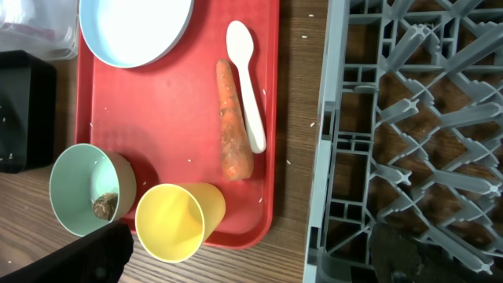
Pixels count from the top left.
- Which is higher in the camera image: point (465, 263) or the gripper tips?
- The gripper tips.
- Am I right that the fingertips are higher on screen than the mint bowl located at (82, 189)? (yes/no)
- No.
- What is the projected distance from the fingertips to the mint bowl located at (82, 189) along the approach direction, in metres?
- 0.233 m.
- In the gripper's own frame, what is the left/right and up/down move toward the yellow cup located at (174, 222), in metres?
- 0.087 m left, 0.136 m down.
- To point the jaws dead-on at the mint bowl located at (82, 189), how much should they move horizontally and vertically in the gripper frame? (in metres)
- 0.245 m left, 0.147 m down.
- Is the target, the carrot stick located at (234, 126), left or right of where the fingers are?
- Left.
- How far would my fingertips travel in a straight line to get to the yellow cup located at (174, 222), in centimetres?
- 22.4 cm.
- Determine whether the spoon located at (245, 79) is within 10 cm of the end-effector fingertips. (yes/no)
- No.
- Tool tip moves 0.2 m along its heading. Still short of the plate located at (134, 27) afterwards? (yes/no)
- Yes.
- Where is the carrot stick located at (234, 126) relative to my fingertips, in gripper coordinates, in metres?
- 0.017 m left, 0.033 m down, 0.192 m forward.
